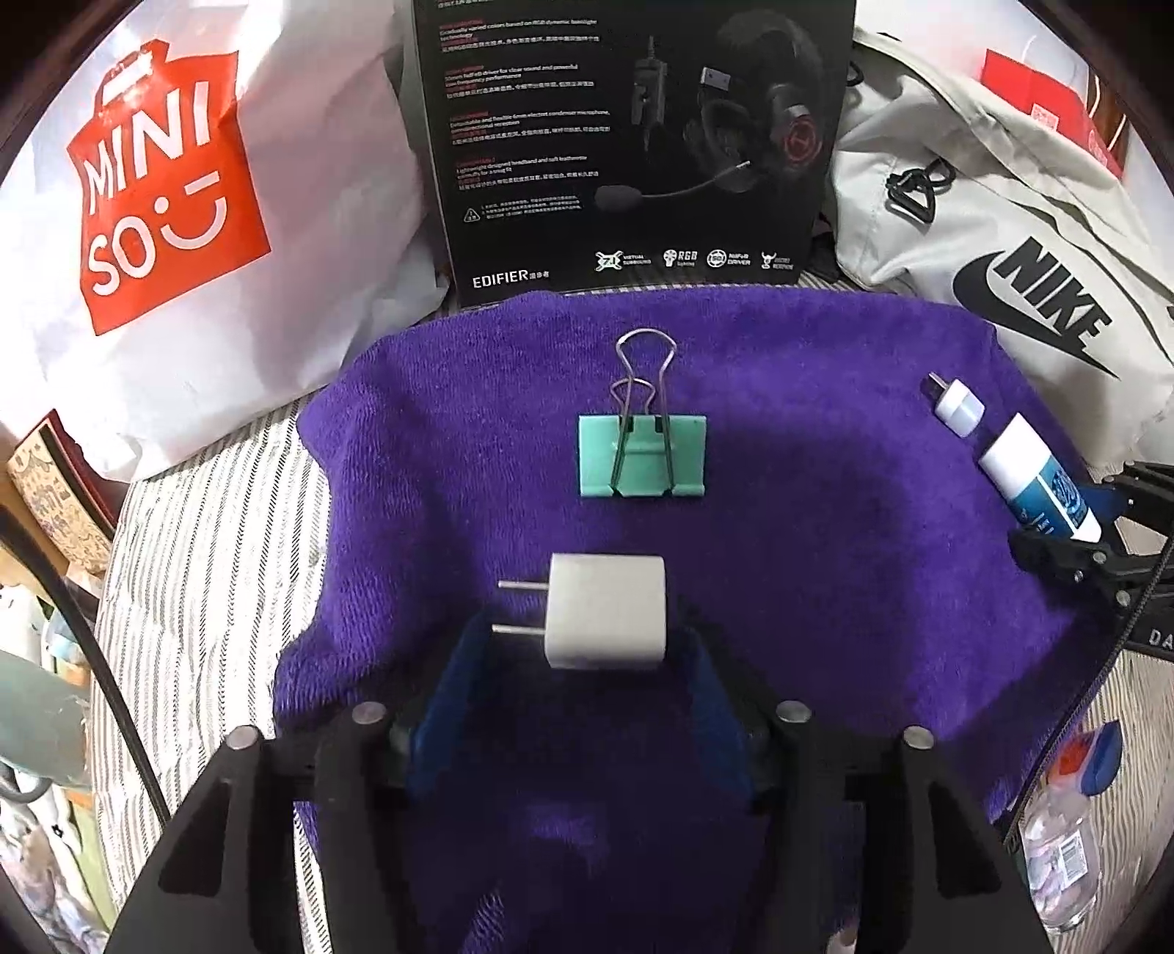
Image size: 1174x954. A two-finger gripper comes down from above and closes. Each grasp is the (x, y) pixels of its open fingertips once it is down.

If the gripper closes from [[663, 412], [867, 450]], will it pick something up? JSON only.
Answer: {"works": false, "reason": "misses"}

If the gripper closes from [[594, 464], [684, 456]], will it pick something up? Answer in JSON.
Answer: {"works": false, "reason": "too_narrow"}

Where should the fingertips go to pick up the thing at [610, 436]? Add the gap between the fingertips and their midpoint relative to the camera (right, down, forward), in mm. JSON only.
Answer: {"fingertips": [[515, 470], [753, 453]], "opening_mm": 82, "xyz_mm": [20, -16, 148]}

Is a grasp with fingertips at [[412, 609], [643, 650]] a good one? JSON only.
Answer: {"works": false, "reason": "blocked"}

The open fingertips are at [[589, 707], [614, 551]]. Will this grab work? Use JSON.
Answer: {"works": true}

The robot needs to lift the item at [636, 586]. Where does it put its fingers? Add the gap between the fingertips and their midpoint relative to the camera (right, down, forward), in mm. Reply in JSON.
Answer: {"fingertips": [[511, 624], [686, 629]], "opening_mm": 48, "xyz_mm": [5, 32, 118]}

